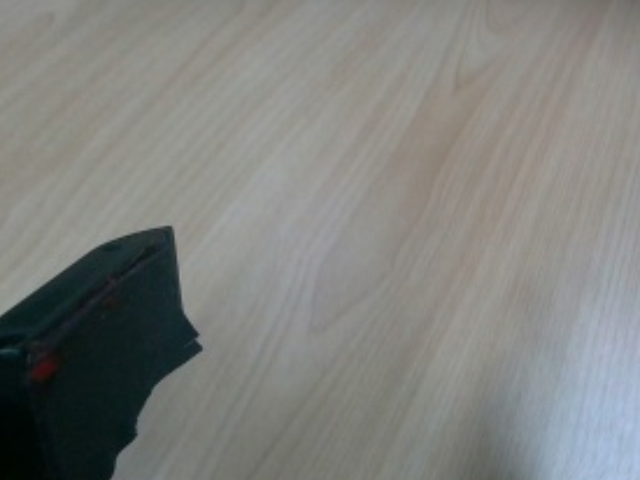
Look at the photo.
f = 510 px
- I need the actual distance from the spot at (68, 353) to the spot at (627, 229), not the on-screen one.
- about 175 mm
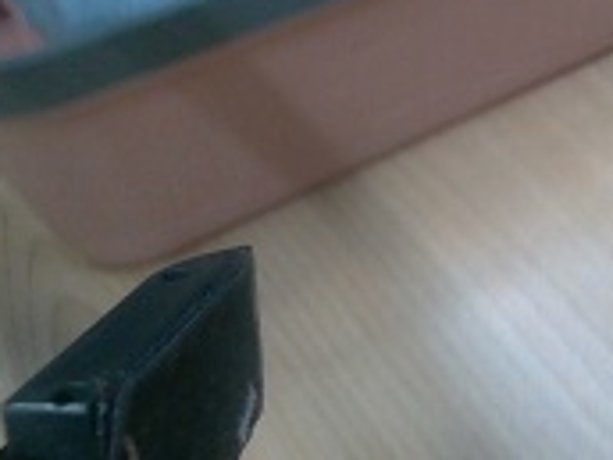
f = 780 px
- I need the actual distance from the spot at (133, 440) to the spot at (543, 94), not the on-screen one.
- about 244 mm
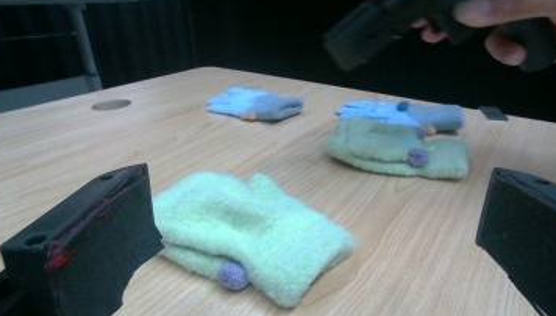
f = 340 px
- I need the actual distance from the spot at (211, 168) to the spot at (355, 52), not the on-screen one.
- about 147 mm
